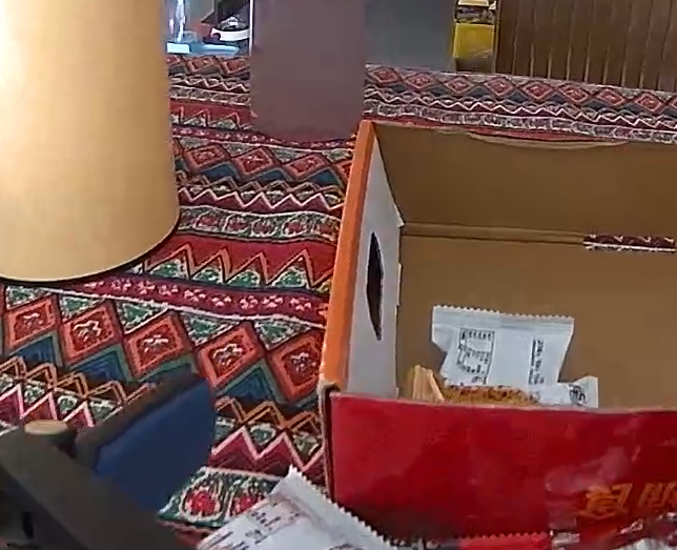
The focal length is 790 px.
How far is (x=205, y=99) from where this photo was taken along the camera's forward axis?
649 mm

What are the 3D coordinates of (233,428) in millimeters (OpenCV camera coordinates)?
(-44, 64, 322)

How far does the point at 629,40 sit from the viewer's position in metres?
1.178

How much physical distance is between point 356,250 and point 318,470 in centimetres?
8.9

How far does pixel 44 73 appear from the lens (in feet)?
1.162

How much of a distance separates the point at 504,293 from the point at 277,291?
11.9 centimetres

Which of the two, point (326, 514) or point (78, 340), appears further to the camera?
point (78, 340)

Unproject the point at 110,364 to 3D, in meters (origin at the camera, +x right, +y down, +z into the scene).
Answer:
(-0.107, 0.043, 0.356)

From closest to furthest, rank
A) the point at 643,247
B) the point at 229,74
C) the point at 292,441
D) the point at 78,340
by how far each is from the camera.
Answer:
the point at 292,441 < the point at 78,340 < the point at 643,247 < the point at 229,74

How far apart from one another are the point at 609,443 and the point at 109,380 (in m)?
0.218

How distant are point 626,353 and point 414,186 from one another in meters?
0.153

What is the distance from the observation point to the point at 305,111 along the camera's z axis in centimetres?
57.3

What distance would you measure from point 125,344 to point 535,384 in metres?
0.191

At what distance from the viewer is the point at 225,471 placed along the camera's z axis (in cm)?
30.0

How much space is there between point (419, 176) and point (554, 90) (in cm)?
32.1

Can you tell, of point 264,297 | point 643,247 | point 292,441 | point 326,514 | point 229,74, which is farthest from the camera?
point 229,74

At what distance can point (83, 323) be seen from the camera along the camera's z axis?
0.378 metres

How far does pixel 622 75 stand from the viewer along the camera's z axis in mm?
1195

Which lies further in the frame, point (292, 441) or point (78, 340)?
point (78, 340)

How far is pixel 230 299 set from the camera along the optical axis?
0.404 m

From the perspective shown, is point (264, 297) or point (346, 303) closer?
point (346, 303)

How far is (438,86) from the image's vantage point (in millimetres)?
694

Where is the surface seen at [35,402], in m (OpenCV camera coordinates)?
(-0.135, 0.058, 0.329)
